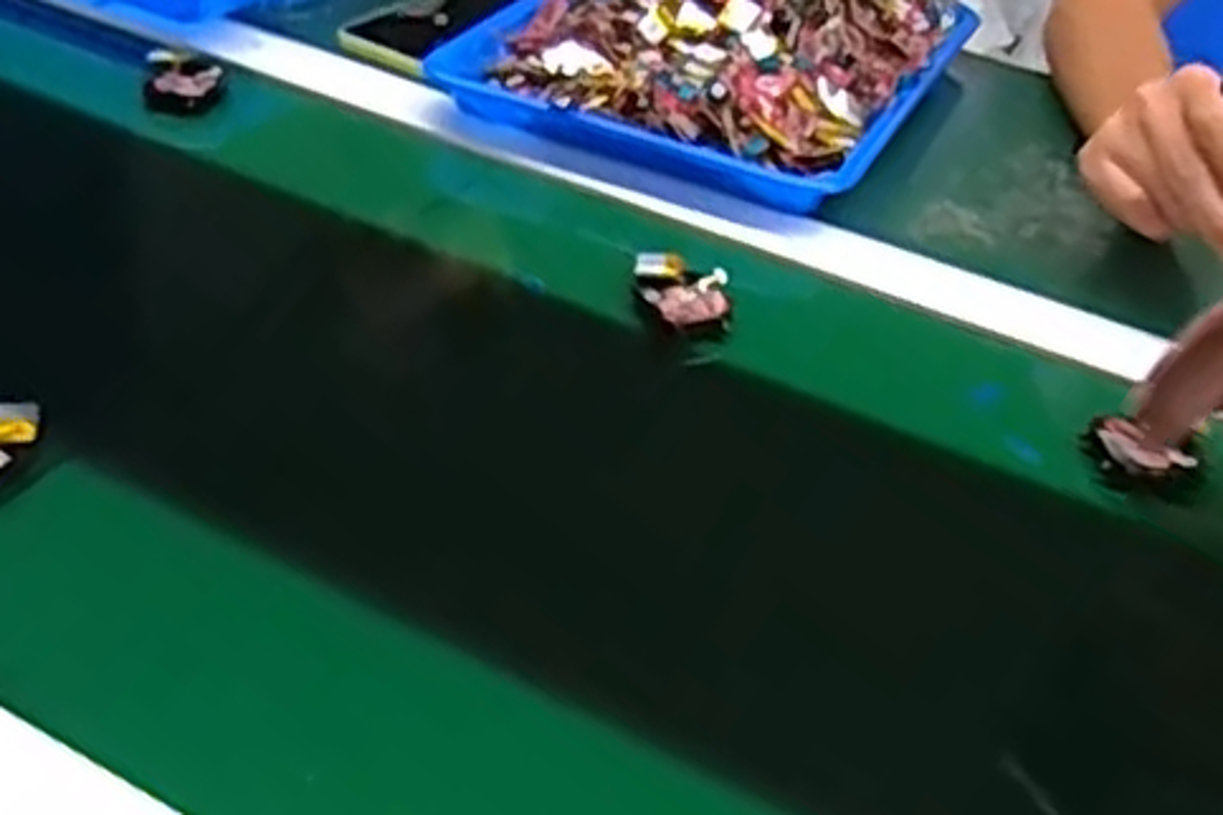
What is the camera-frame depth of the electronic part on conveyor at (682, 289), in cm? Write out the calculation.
Opposite edges: (633, 293), (729, 294)
Physical size across the line of sight ≈ 4.4 cm
Size in pixels = √((729 − 633)² + (294 − 293)²) = 96 px
Focal length ≈ 1420 px
Depth = focal length × physical size / size in pixels = 1420 × 4.4 / 96 = 65.1 cm
